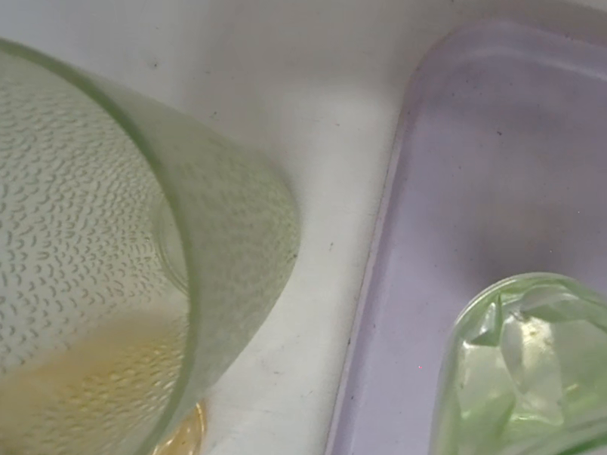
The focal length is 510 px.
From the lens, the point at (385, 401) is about 196 mm away.
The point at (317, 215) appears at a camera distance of 200 mm.
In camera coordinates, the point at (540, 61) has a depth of 171 mm.
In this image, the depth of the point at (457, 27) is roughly 181 mm.
